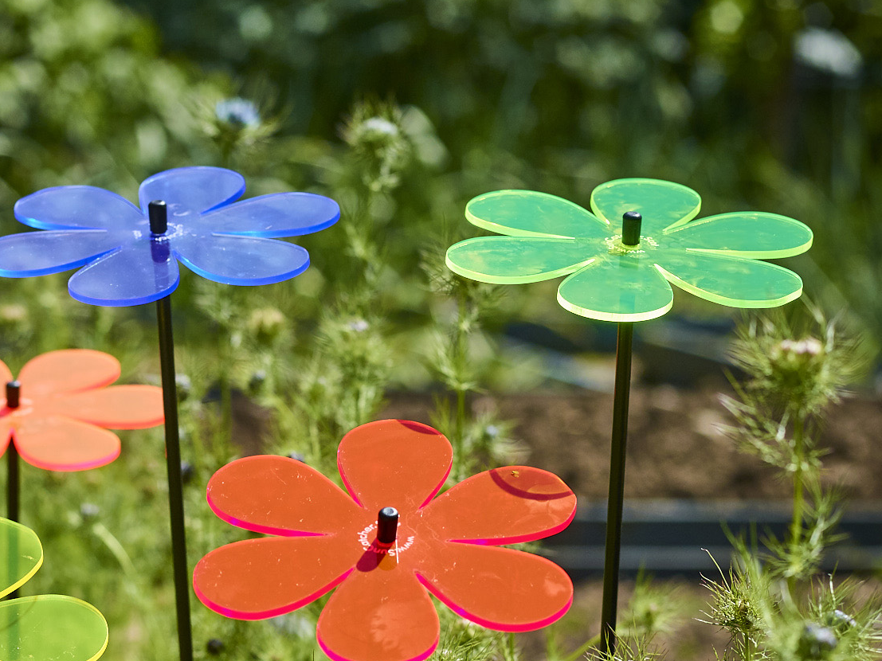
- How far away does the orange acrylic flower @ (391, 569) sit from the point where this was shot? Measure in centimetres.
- 97.7 centimetres
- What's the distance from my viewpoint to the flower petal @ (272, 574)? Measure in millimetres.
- 974 millimetres
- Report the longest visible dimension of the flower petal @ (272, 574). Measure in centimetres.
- 8.5 centimetres
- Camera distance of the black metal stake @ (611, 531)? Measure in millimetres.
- 1058 millimetres
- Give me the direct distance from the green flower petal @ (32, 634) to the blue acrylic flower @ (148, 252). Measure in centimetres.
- 22.0 centimetres
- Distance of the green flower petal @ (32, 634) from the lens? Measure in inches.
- 39.2 inches
